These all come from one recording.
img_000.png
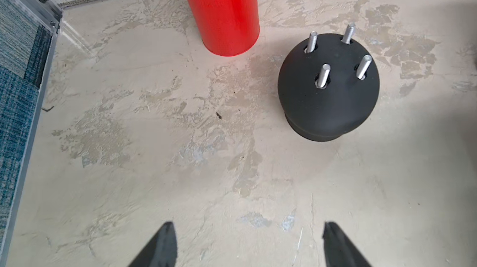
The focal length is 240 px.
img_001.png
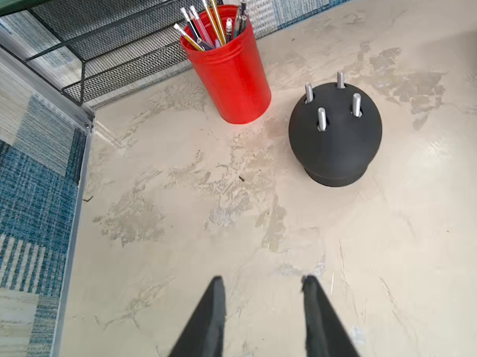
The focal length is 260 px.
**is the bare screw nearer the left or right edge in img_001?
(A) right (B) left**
(A)

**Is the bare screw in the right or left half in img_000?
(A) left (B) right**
(B)

